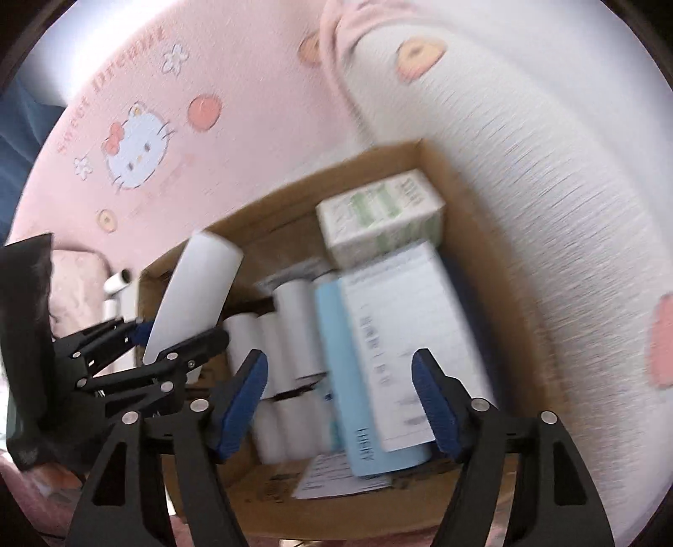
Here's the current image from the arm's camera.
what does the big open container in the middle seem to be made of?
brown cardboard
What's the distance from my viewpoint to the light blue box near (x=349, y=379)? No need to be exact.
19 cm
Straight-line distance, the light blue box near (x=349, y=379) to the pink Hello Kitty bedsheet near (x=139, y=152)? No need to be exact.
53 cm
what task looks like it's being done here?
packing or unpacking a box
how far is it the spot at pixel (x=418, y=209) to the spot at pixel (x=173, y=204)
No need to be exact.
47 cm
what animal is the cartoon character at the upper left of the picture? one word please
cat
